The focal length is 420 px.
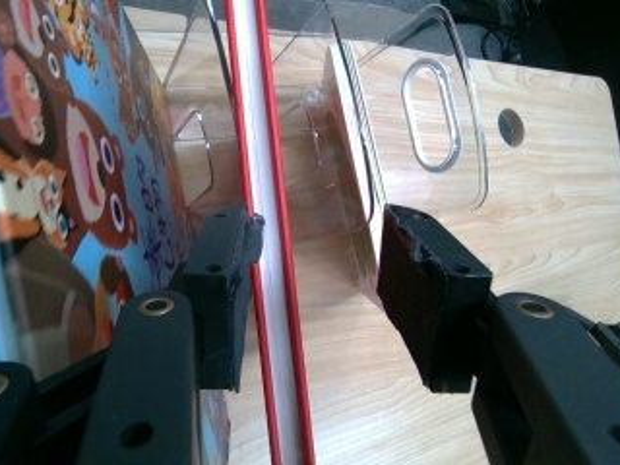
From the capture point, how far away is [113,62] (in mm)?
160

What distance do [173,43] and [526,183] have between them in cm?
45.1

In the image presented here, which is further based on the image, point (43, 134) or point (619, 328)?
point (619, 328)

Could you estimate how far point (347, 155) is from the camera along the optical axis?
0.28 m

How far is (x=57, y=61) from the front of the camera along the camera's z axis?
99mm

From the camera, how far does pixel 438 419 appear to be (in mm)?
435

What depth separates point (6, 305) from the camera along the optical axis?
0.209 feet

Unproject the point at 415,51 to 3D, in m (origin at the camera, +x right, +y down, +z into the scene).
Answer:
(0.076, -0.132, 0.313)

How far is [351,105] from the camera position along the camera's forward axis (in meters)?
0.27

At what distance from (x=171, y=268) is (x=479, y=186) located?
8.09 inches

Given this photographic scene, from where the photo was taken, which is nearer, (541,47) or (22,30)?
(22,30)

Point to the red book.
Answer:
(272, 241)

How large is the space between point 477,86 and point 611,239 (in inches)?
12.39

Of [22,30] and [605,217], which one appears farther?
[605,217]

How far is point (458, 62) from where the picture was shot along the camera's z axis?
0.953ft

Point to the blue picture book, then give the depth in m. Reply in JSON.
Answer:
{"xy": [76, 165], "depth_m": 0.100}

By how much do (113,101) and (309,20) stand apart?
17.6 centimetres

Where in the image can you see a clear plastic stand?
(431, 117)

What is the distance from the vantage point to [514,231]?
0.53 meters

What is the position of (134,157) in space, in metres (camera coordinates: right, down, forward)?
(-0.071, -0.030, 0.165)
